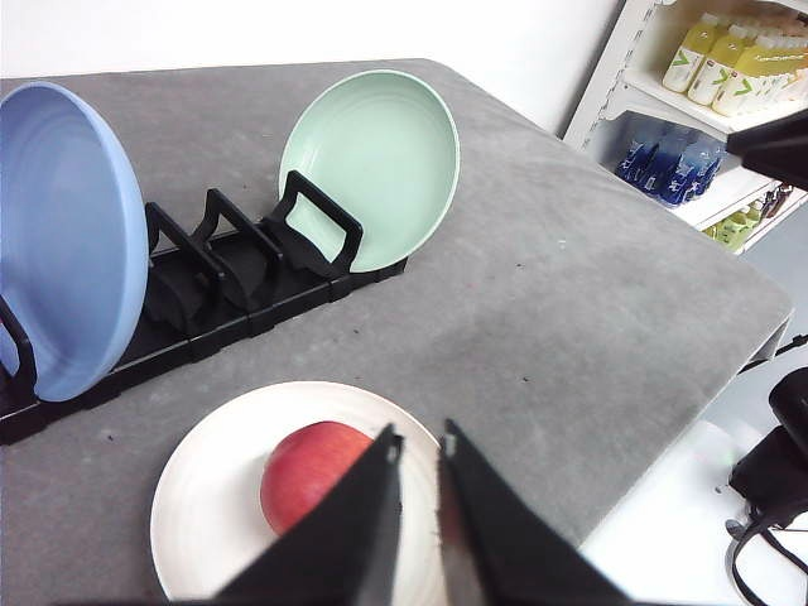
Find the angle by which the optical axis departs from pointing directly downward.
Approximately 50°.
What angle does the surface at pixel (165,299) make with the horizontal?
Approximately 41°.
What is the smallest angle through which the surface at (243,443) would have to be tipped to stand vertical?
Approximately 67°.
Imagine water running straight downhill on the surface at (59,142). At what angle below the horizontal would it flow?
Approximately 79°.
